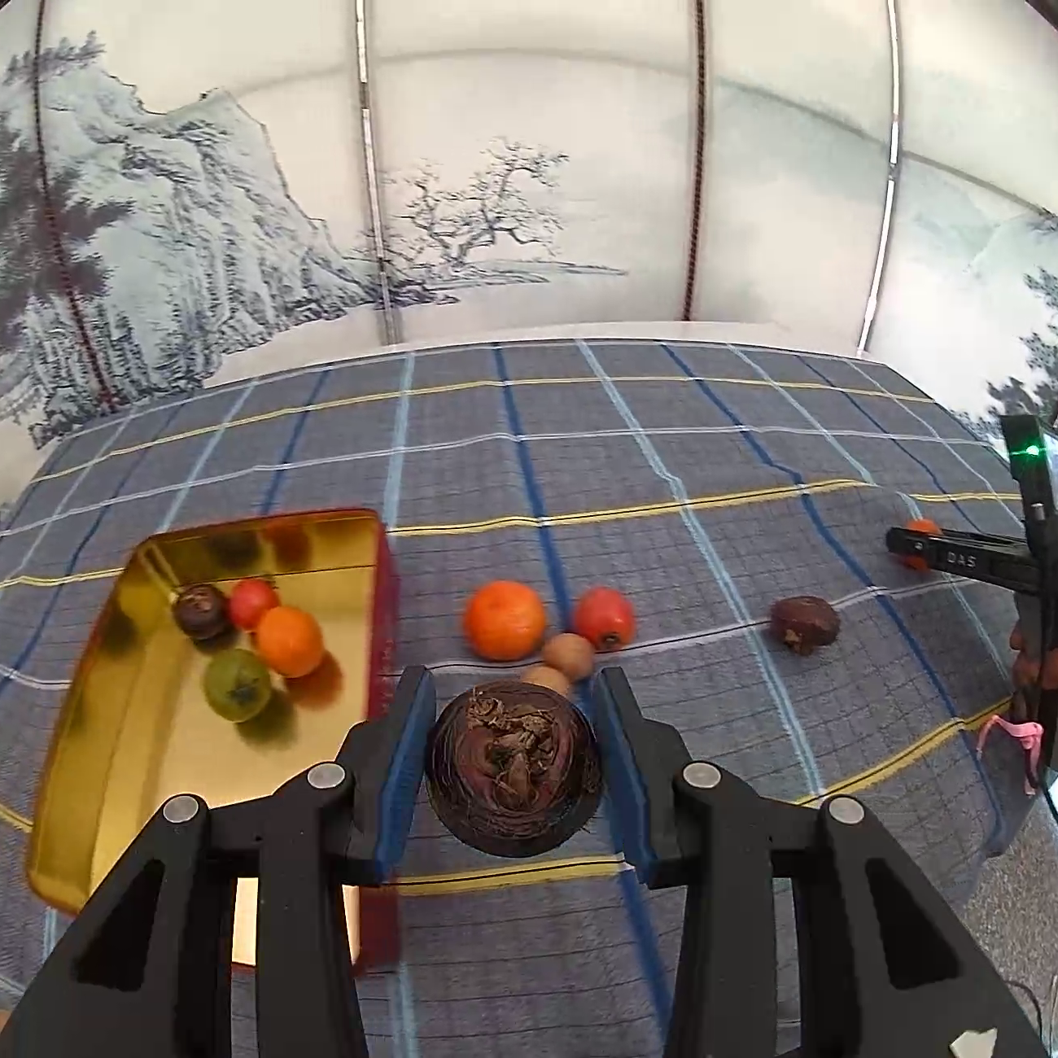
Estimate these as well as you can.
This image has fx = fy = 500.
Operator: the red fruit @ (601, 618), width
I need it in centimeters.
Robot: 3.4 cm.
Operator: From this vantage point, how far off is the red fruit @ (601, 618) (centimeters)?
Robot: 24.4 cm.
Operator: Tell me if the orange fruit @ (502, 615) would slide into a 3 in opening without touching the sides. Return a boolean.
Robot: True
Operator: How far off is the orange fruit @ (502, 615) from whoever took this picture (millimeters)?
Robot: 241 mm.
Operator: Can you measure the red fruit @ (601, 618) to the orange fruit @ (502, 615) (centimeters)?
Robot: 4.9 cm.
